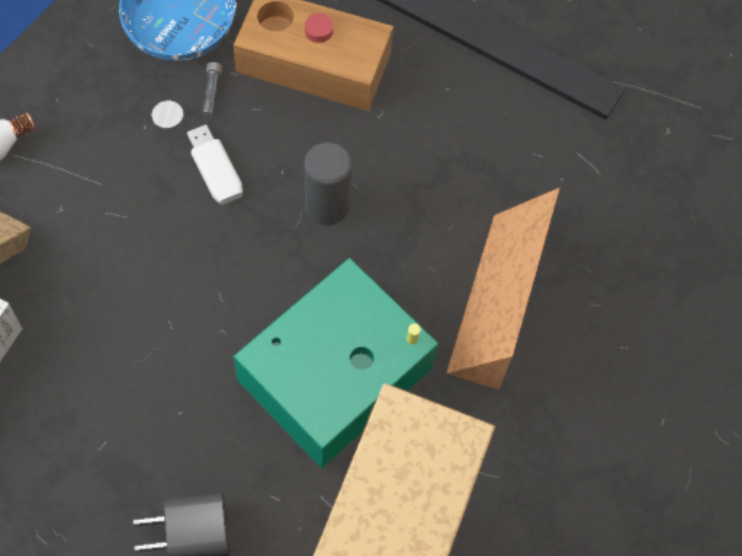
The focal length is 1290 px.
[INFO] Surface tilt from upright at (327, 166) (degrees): 90
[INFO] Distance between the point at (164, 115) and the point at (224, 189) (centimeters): 6
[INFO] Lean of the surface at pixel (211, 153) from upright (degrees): 90
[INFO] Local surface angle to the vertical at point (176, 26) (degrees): 90
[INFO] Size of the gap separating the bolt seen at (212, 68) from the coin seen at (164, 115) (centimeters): 1
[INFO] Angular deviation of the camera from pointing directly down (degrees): 24
